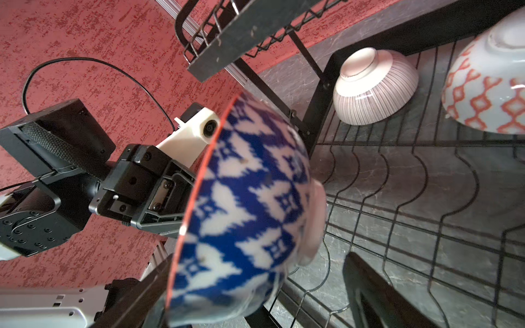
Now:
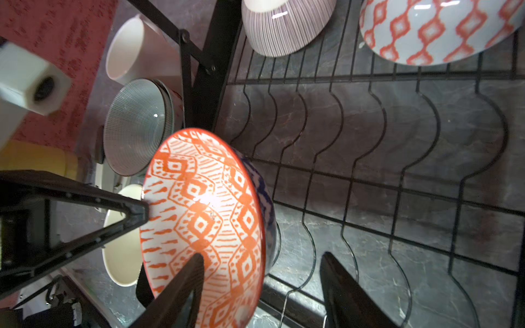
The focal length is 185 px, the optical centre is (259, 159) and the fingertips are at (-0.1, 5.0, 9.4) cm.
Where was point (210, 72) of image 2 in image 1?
[305, 135]
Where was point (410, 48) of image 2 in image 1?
[497, 119]
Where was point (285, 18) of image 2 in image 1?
[368, 99]
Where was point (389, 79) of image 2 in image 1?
[478, 145]
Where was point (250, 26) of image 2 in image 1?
[339, 104]
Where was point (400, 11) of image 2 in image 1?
[478, 92]
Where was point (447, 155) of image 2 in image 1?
out of view
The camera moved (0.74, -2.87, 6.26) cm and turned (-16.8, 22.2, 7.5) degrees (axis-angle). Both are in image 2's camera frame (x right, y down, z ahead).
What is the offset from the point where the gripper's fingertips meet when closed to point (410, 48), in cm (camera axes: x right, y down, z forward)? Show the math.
Same point in image 1: (497, 119)
Lens distortion: small
Corrected for the turn = (497, 119) rotated by (16.8, -22.2, -7.5) degrees = (372, 58)
Disparity in x = 372 − 410 = -38 px
Pixels from centre = 372 − 259 = 113 px
Depth = (focal length × move right − pixels from centre × move ahead) / disparity = (185 × 0.74 − 113 × 6.26) / (-38) = (136.9 − 707.38) / (-38) = -570.48 / (-38) = 15.0 cm
Right of the camera ≈ 12.3 cm
Down from the camera ≈ -8.5 cm
Offset = (right, down, depth) − fingertips = (12.3, -8.5, 15.0) − (-0.1, 5.0, 9.4) = (12.4, -13.5, 5.6) cm
Between the fingers? no
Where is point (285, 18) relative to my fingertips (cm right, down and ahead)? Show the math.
Same point in image 1: (368, 99)
Lens distortion: small, but non-square pixels can throw off triangulation
Depth ≈ 19.0 cm
Right of the camera ≈ 2.6 cm
Down from the camera ≈ -13.6 cm
Offset = (right, down, depth) − fingertips = (2.6, -13.6, 19.0) − (-0.1, 5.0, 9.4) = (2.7, -18.6, 9.6) cm
Between the fingers? no
